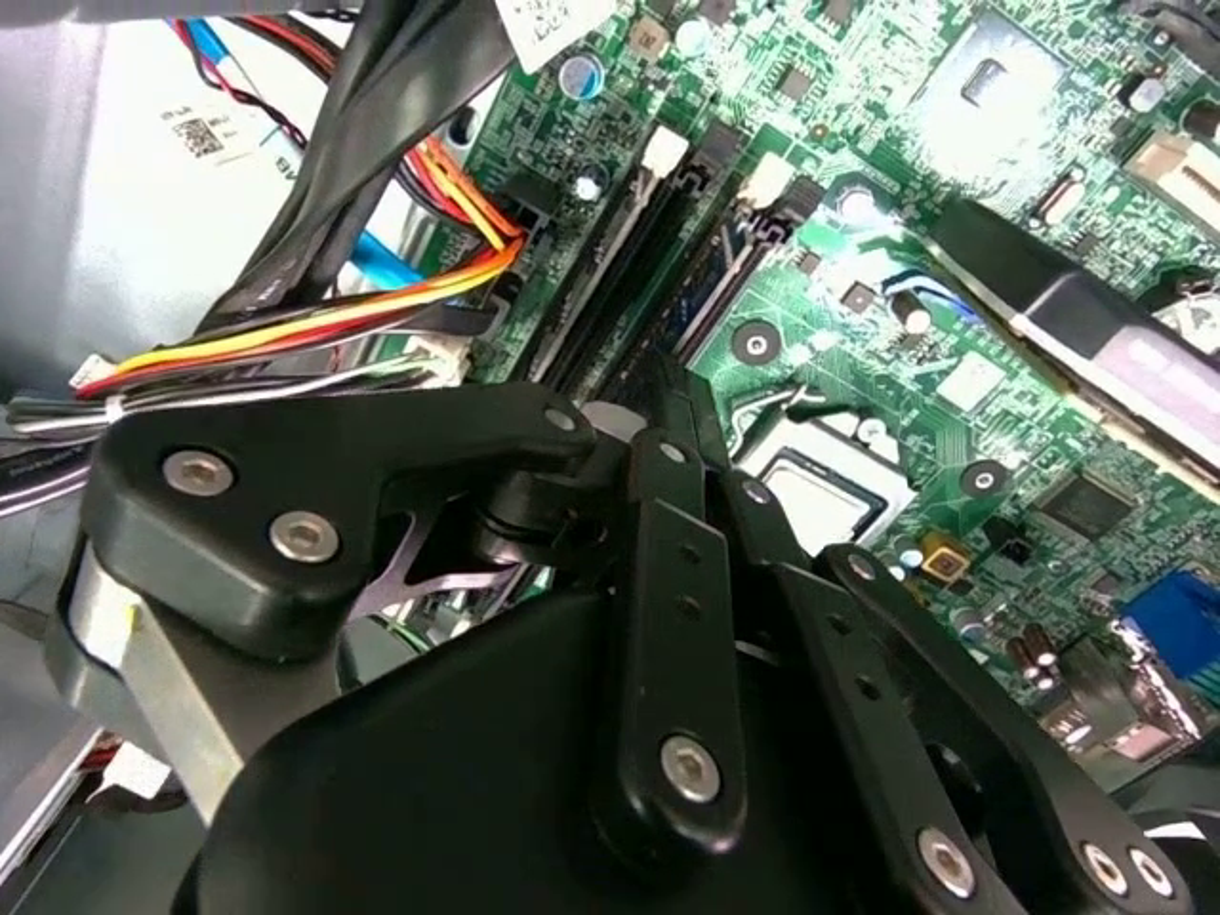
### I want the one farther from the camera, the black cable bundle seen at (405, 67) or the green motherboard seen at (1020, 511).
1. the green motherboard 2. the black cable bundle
1

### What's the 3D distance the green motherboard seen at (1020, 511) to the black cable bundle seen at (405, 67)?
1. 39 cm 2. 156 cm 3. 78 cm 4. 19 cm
4

